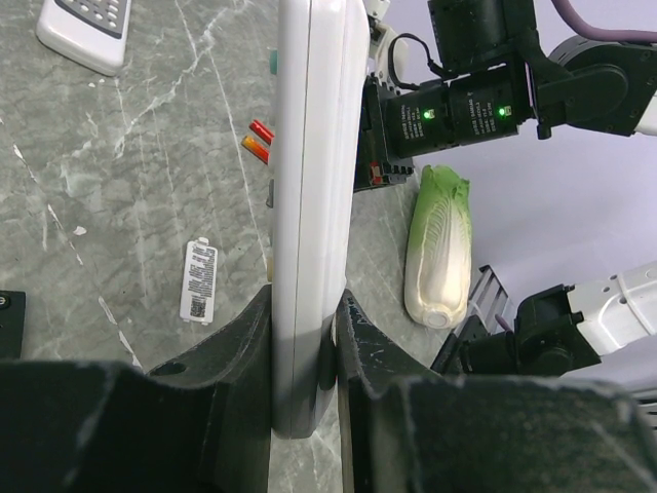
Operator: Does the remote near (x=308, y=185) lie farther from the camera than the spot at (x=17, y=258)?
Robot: Nope
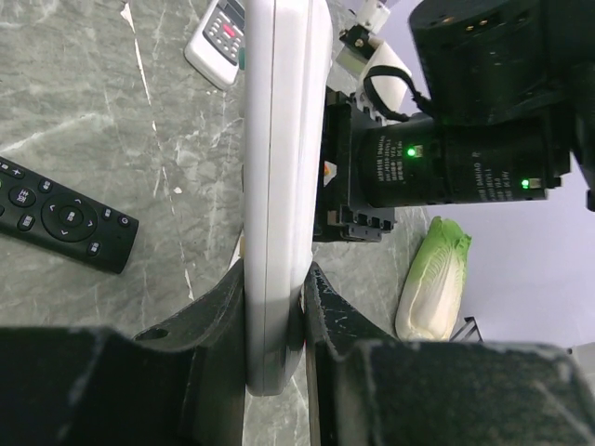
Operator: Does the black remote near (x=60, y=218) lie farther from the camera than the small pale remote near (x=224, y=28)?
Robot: Nope
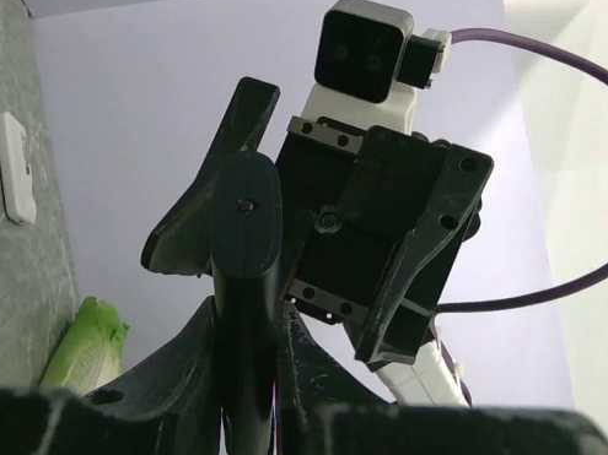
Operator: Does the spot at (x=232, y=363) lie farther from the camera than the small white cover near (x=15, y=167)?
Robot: Nope
